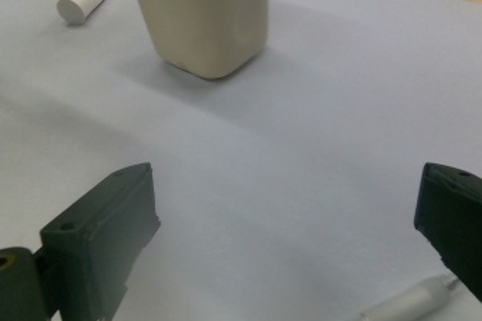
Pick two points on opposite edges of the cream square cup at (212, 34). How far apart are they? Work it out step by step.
Actual span ~ 9.4 cm
Opposite edges: (150, 34), (266, 34)
Span in pixels = 266 - 150 = 116 px
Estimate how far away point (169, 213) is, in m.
0.171
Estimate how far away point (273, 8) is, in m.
0.321
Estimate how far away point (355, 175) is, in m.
0.183
